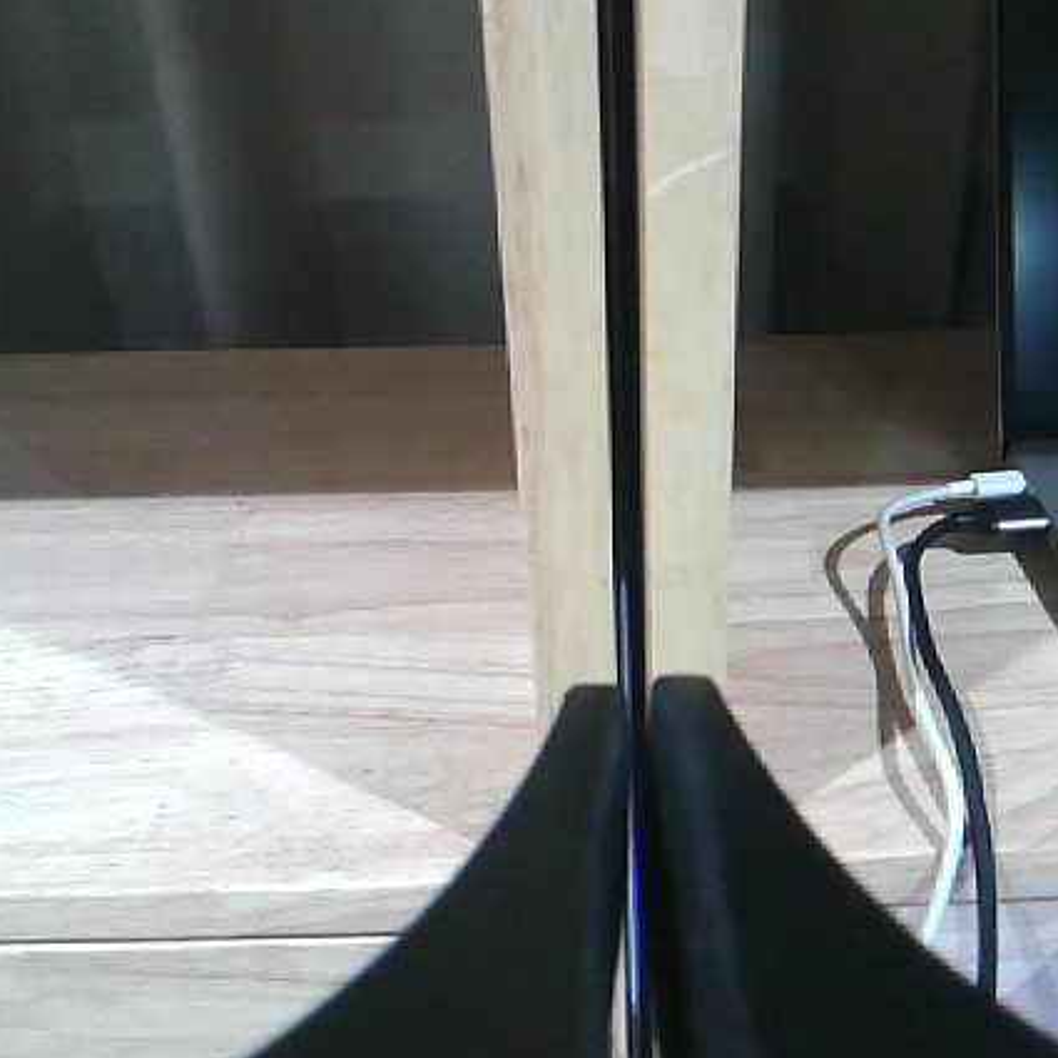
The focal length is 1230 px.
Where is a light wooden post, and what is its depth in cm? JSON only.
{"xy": [680, 130], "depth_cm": 17.8}
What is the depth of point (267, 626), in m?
0.38
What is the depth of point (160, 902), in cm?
29.3
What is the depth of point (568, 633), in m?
0.21
